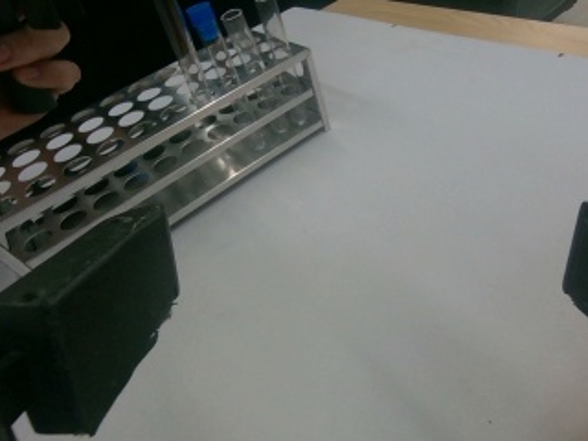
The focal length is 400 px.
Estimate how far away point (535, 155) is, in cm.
27.6
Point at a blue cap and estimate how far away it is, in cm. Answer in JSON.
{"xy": [208, 21], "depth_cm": 25.9}
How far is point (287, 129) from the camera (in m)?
0.33
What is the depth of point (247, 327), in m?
0.23
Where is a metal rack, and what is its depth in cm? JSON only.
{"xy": [164, 169], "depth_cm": 28.2}
